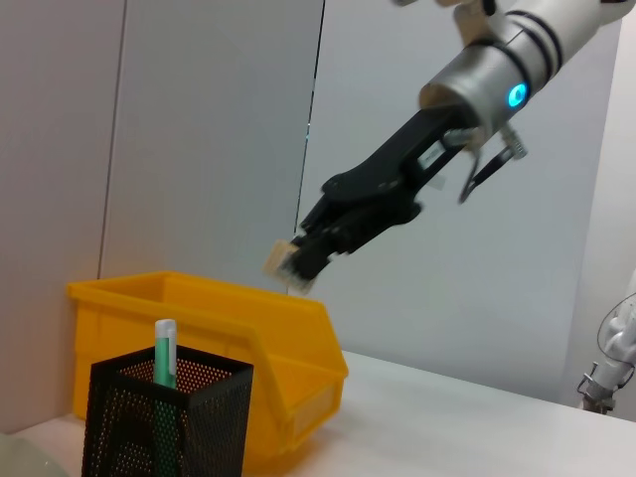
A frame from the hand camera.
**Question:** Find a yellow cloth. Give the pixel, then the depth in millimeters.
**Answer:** not found

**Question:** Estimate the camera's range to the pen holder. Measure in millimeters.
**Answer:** 334 mm

